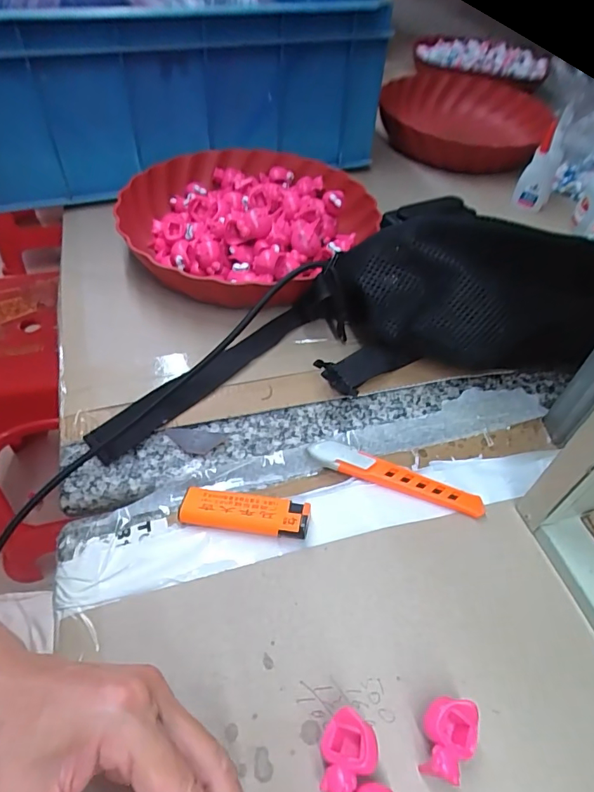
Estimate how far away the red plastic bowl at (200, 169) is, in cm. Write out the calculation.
Edges: (114, 217), (381, 217)
True size across the line of sight ≈ 26.6 cm
Size in the image = 381 − 114 = 267 px
Focal length ≈ 480 px
Distance = focal length × true size / size in the image = 480 × 26.6 / 267 = 47.8 cm
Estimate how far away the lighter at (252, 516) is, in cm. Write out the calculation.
Edges: (180, 504), (308, 522)
True size across the line of sight ≈ 8.1 cm
Size in the image = √((308 − 180)² + (522 − 504)²) = 129 px
Distance = focal length × true size / size in the image = 480 × 8.1 / 129 = 30.1 cm
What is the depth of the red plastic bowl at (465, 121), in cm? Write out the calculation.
Edges: (378, 104), (546, 133)
True size across the line of sight ≈ 25.4 cm
Size in the image = √((546 − 378)² + (133 − 104)²) = 170 px
Distance = focal length × true size / size in the image = 480 × 25.4 / 170 = 71.7 cm
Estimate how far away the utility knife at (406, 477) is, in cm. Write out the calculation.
Edges: (310, 447), (485, 511)
True size across the line of sight ≈ 12.6 cm
Size in the image = √((485 − 310)² + (511 − 447)²) = 186 px
Distance = focal length × true size / size in the image = 480 × 12.6 / 186 = 32.5 cm
